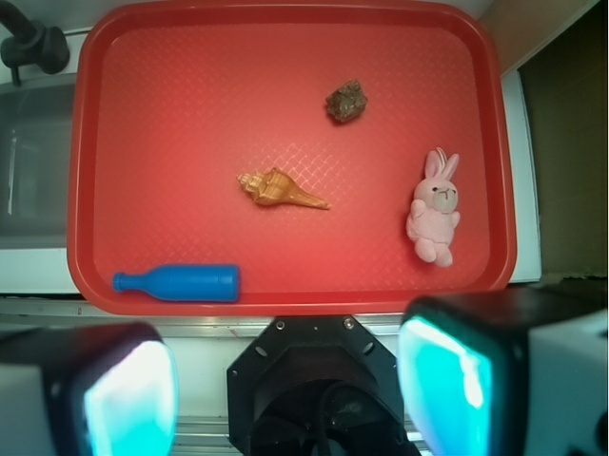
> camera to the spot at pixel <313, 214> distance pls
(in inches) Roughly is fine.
about 11 inches
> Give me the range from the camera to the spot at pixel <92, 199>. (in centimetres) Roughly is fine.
about 28 centimetres
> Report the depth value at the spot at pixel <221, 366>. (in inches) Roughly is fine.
about 11 inches
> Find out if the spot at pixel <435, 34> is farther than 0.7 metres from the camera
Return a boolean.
false
